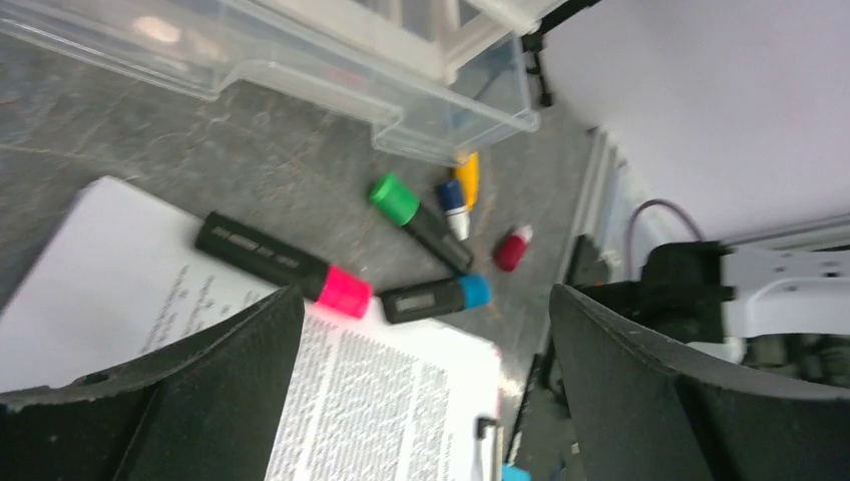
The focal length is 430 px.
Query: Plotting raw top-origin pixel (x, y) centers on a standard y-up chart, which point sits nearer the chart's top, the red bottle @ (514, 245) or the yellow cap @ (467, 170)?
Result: the red bottle
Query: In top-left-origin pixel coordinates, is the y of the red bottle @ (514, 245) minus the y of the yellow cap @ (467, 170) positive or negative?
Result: positive
